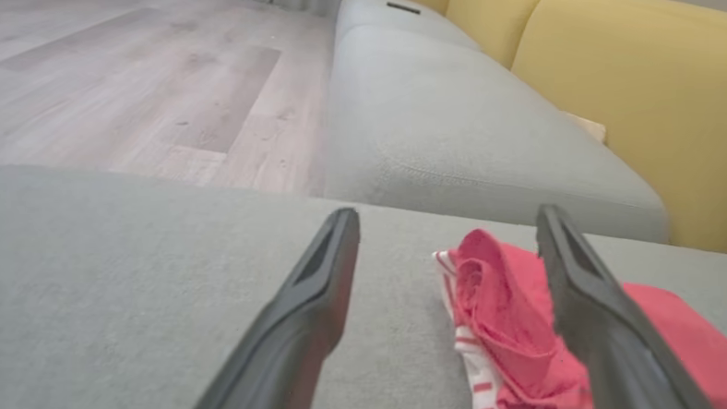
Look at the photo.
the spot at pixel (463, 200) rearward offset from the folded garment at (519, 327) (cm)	40.6
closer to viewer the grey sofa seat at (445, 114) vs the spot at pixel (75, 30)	grey sofa seat at (445, 114)
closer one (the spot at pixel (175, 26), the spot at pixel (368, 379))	spot at pixel (368, 379)
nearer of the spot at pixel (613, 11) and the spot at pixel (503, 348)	spot at pixel (503, 348)
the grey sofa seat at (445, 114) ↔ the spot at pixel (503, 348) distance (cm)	60.2
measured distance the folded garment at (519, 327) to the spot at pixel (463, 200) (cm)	41.6
